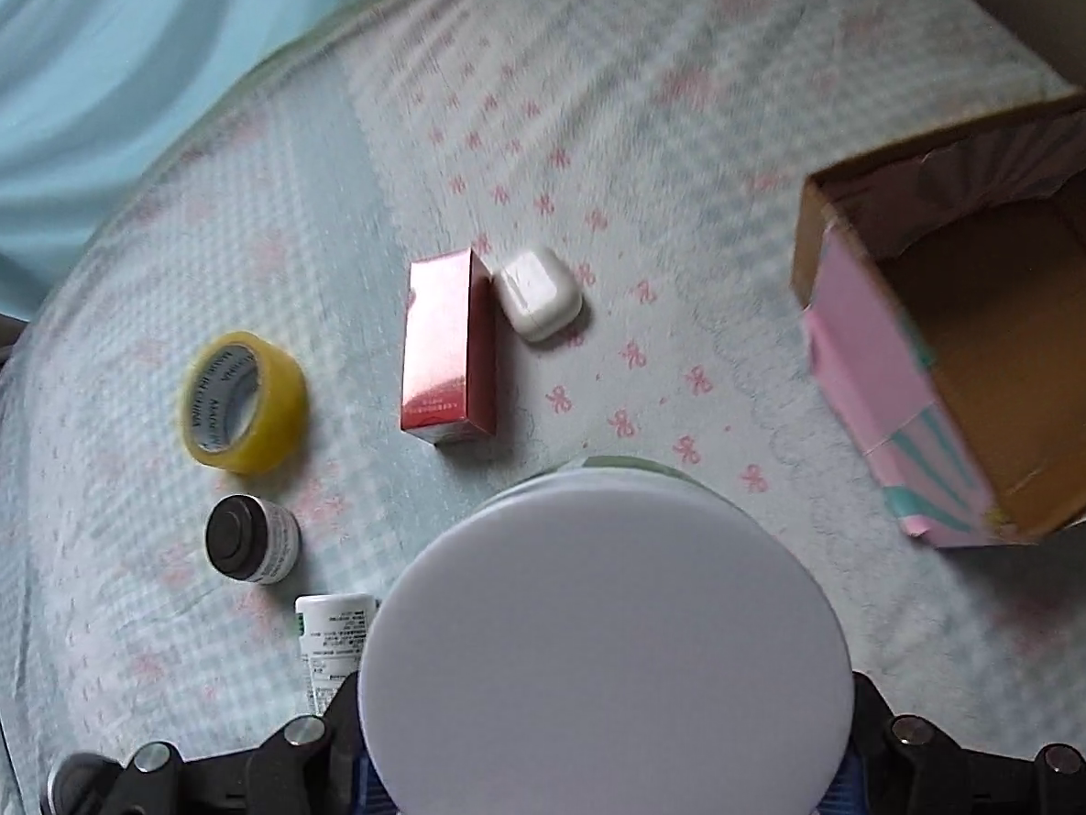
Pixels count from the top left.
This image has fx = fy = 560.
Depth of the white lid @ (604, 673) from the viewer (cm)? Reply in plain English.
In camera coordinates, the white lid @ (604, 673) has a depth of 7.2cm.
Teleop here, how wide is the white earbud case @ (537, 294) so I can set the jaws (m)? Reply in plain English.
The white earbud case @ (537, 294) has a width of 0.046m.
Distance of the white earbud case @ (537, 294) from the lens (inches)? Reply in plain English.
The camera is separated from the white earbud case @ (537, 294) by 12.4in.
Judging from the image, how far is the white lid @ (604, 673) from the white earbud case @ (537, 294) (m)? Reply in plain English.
As the crow flies, the white lid @ (604, 673) to the white earbud case @ (537, 294) is 0.278m.
